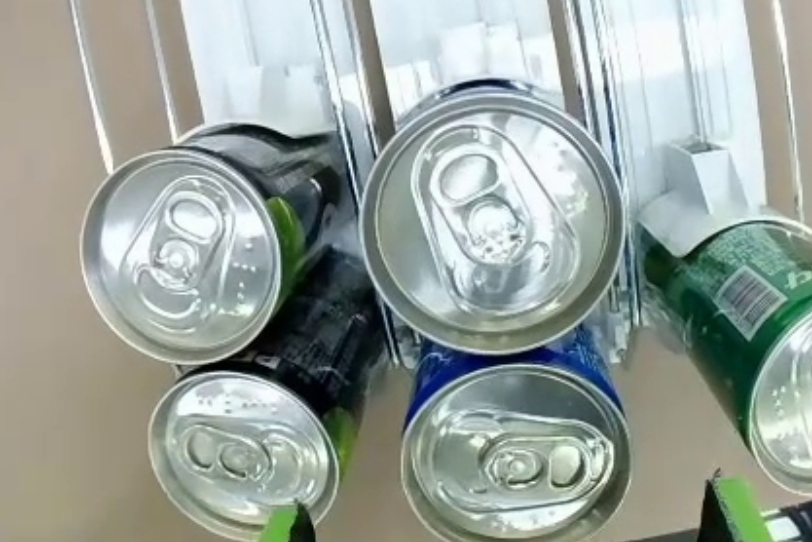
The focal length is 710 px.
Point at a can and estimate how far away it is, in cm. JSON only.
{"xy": [491, 213], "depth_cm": 13.3}
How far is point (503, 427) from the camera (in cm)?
14.7
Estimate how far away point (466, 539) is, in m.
0.157
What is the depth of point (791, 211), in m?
0.271
